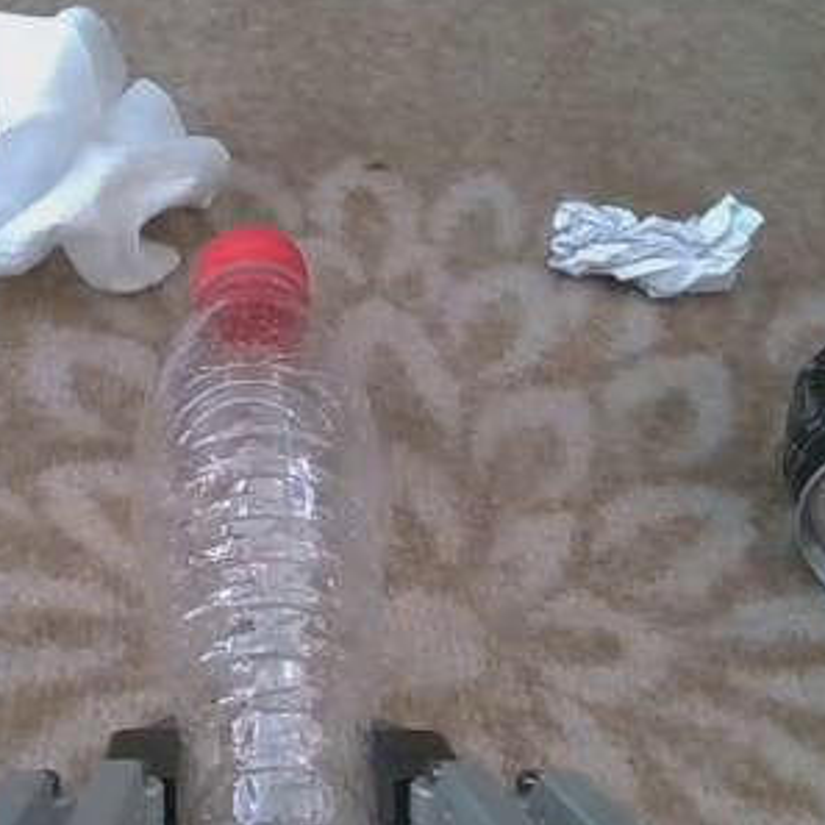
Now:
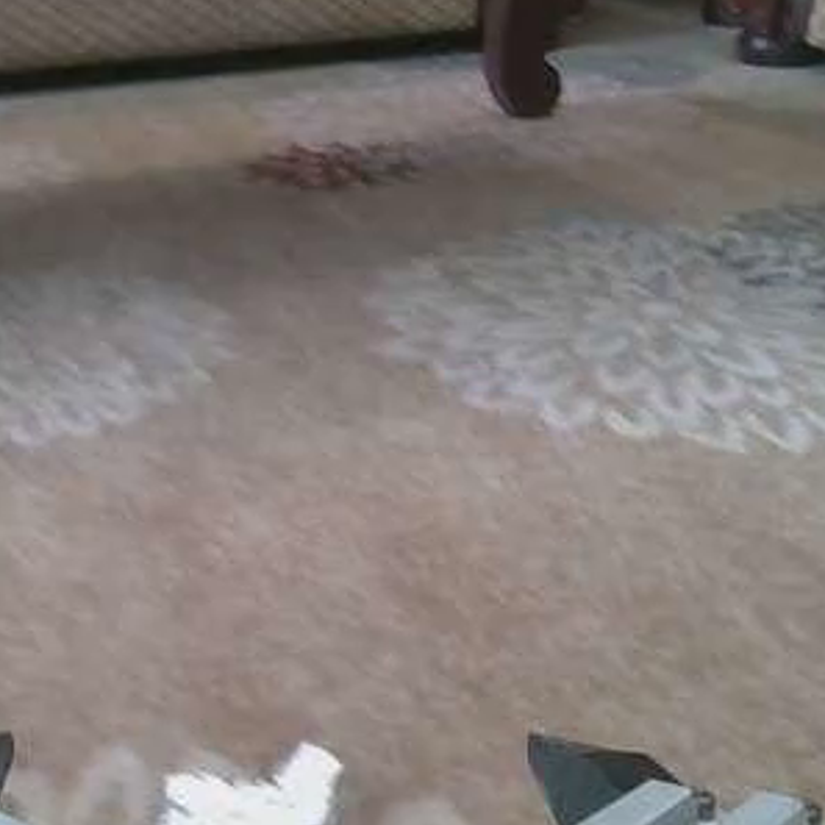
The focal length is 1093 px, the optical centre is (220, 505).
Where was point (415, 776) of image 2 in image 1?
[823, 269]
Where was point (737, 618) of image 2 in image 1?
out of view
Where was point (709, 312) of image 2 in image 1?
out of view
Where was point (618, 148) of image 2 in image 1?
out of view
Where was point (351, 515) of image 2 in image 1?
[758, 23]
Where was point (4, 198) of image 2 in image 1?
out of view
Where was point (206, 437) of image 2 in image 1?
out of view
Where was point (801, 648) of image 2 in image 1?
out of view
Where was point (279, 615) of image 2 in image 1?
[669, 97]
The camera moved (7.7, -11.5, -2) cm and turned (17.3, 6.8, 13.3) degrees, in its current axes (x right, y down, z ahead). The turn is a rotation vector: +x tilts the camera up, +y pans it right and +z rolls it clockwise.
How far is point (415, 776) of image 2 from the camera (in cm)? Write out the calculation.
Match in image 1: (823, 269)
Lens distortion: small
With the camera's turn undone = (823, 269) rotated by (-17.3, -6.8, -13.3) degrees = (620, 497)
Shift in y = 497 − 776 = -279 px
Pixels from centre = 497 − 505 = -8 px
Depth = (focal length × move down − pixels from centre × move ahead) / shift = (1093 × (-11.5) − (-8) × (-2)) / (-279) = (-12569.5 − 16) / (-279) = -12585.5 / (-279) = 45.1 cm
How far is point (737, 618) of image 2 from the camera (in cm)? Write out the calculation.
Match in image 1: out of view, so can't triangulate
Estimated depth ≈ 51.9 cm
